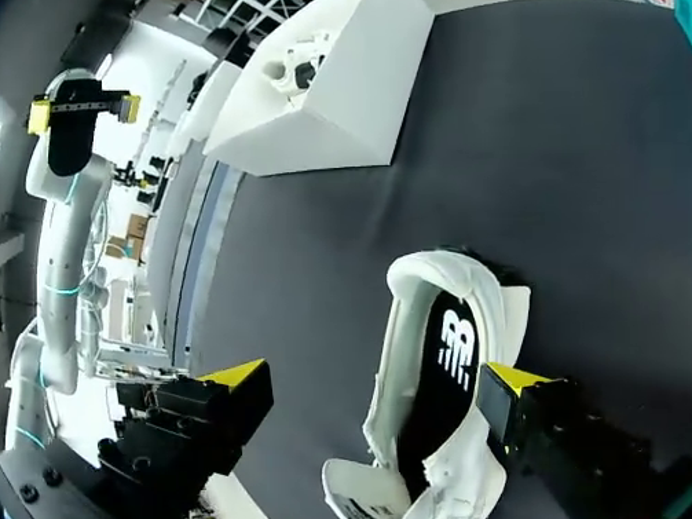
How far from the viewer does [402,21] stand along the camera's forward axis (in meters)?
0.291

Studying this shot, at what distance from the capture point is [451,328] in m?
0.203

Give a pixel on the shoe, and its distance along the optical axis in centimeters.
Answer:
(431, 471), 12.4 centimeters

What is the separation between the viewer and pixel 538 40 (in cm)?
21.2

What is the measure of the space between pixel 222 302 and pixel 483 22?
0.728 metres

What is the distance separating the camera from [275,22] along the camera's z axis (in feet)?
10.001

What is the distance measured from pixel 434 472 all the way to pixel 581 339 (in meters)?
0.150

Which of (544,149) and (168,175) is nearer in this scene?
(544,149)

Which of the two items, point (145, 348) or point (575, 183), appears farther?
point (145, 348)

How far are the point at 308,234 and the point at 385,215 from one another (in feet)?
0.460

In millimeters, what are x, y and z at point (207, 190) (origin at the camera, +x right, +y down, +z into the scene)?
(-520, -252, 965)

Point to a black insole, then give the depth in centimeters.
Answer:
(454, 348), 19.9 centimeters

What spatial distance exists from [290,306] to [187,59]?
4632 millimetres

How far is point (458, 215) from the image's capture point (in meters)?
0.261

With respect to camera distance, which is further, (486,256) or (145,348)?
(145,348)

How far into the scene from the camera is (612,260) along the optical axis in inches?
6.00

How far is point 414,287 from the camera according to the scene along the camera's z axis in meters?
0.186

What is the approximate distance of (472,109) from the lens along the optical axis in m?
0.268

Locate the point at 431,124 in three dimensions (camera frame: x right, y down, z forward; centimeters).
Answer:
(9.7, -16.0, 30.4)
